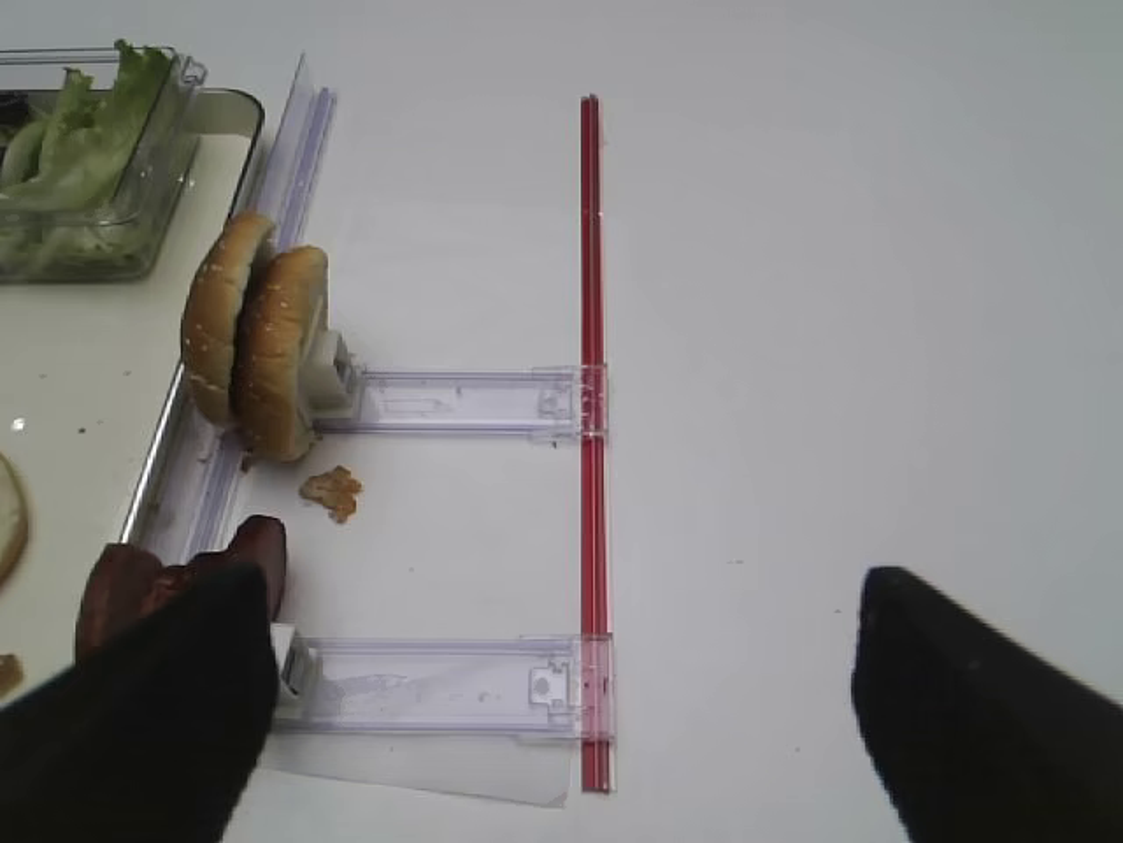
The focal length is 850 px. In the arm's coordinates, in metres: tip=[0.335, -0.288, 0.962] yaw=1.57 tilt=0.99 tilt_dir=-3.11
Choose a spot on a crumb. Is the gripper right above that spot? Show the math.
Crumb: at (329, 494)
Spot straight below the gripper: below the image
Gap right in the image ≈ -0.108 m
Gap up in the image ≈ 0.129 m
Image right, in the arm's axes = (cos(yaw), sin(yaw)) = (cos(1.57), sin(1.57)) = (0.001, 1.000)
Image up, in the arm's axes = (-sin(yaw), cos(yaw)) = (-1.000, 0.001)
Move = gap right × image right + gap up × image up = -0.108 × (0.001, 1.000) + 0.129 × (-1.000, 0.001) = (-0.129, -0.108) m
Goal = tip + move = (0.335, -0.288) + (-0.129, -0.108) = (0.206, -0.396) m
Length of the move = √((-0.129)² + (-0.108)²) = 0.168 m
Lined up (within 0.02 m)? 0.168 ≥ 0.02, so no
